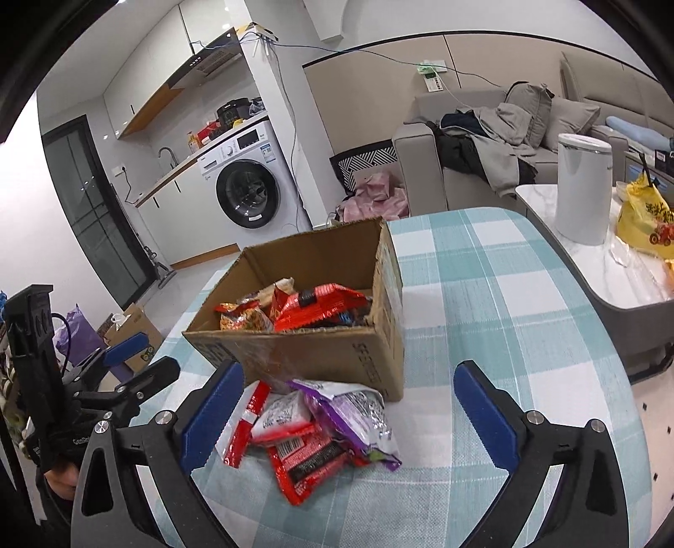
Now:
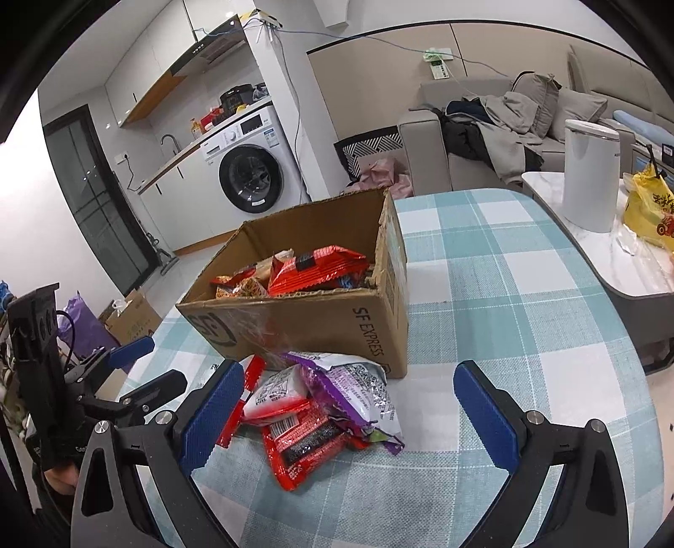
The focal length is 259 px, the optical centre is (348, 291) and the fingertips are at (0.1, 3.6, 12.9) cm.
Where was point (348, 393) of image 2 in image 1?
[349, 420]
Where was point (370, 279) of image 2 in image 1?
[368, 317]
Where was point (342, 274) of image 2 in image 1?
[342, 310]
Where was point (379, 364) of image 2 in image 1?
[377, 390]
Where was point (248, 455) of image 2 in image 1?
[256, 472]
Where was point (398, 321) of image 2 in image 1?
[394, 352]
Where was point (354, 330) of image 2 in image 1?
[354, 361]
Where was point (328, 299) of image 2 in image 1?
[330, 336]
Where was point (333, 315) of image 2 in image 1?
[334, 349]
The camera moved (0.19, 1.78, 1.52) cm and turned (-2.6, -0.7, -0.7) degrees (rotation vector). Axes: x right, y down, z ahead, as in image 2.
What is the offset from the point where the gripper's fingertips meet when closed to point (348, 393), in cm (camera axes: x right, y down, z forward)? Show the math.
Match in image 1: (349, 420)
Lens distortion: too large to triangulate
Depth by eye ~ 15.0 cm
Right of the camera ~ 0.0 cm
Down from the camera ~ 6.3 cm
From the fingertips = (right, down, depth) - fingertips = (0.0, 6.3, 15.0) - (0.1, 3.6, 12.9) = (-0.1, 2.7, 2.1) cm
Between the fingers? no
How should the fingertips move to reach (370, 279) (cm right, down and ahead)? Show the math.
Match in image 1: (368, 317)
Lens distortion: small
With the camera's turn undone = (368, 317) rotated by (2.6, 0.7, 0.7) degrees = (371, 305)
Parallax in y = 305 - 279 = 26 px
Pixels from centre = 305 - 291 = 14 px
Depth = (focal length * move down - pixels from centre * move ahead) / parallax = (259 * 1.78 - 14 * 1.52) / 26 = (461.02 - 21.28) / 26 = 439.74 / 26 = 16.9 cm
Right of the camera = (x - centre x) * depth / focal length = (370 - 348) * 16.9 / 259 = 1.4 cm
Down from the camera = (y - centre y) * depth / focal length = (279 - 291) * 16.9 / 259 = -0.8 cm
From the fingertips = (right, down, depth) - fingertips = (1.4, -0.8, 16.9) - (0.1, 3.6, 12.9) = (1.3, -4.4, 4.0) cm
Between the fingers? no
